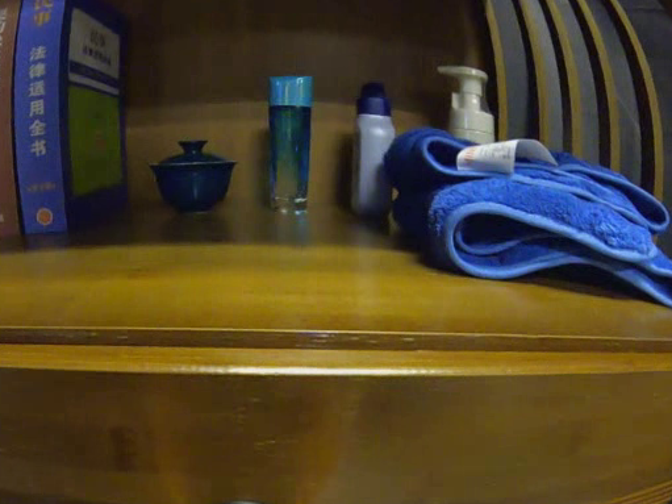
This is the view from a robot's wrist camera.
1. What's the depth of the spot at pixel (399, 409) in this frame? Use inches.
4 inches
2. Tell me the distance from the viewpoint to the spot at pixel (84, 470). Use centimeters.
10 centimeters
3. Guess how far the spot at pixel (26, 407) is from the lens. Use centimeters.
9 centimeters
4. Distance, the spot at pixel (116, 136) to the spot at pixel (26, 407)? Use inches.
15 inches
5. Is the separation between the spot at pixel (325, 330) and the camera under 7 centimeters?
no
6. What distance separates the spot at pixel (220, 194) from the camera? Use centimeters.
37 centimeters
